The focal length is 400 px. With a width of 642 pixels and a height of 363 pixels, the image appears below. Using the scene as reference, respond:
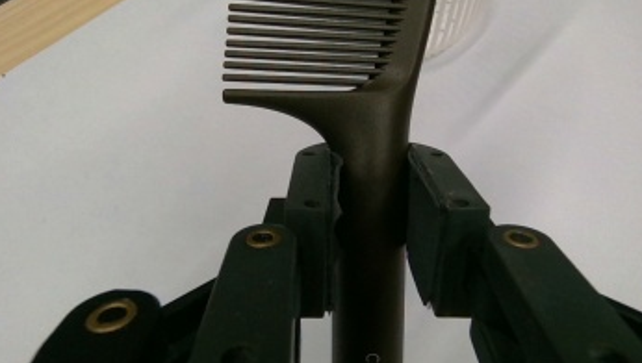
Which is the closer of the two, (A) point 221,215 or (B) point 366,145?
(B) point 366,145

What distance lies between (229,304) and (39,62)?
0.947 feet

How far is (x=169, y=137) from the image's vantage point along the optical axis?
0.234 metres

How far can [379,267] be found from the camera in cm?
9.8

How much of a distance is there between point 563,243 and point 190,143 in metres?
0.203

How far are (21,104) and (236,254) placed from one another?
0.258 m

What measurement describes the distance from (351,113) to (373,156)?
0.012 metres

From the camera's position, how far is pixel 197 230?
0.208m

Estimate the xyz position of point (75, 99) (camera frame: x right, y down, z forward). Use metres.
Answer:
(-0.150, -0.051, 0.253)

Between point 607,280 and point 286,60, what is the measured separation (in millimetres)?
182

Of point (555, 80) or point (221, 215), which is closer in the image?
point (221, 215)

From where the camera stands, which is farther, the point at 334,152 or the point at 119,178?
the point at 119,178

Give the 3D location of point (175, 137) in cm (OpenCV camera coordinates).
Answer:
(-8.3, -2.5, 23.4)

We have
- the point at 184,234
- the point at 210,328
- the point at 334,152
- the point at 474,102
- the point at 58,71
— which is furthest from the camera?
the point at 58,71

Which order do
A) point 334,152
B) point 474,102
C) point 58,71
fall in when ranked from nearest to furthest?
point 334,152 → point 474,102 → point 58,71

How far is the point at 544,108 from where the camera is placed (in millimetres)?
224

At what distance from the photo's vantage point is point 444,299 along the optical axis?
8.2 cm

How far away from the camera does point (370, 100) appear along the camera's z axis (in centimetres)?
9.7

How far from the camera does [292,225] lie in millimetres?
79

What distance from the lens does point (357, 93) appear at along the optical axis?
9.7 centimetres

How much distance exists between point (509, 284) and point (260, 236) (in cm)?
4.4

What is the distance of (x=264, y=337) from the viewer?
0.053 m

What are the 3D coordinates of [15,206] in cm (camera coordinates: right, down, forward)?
(-16.4, 1.3, 22.4)
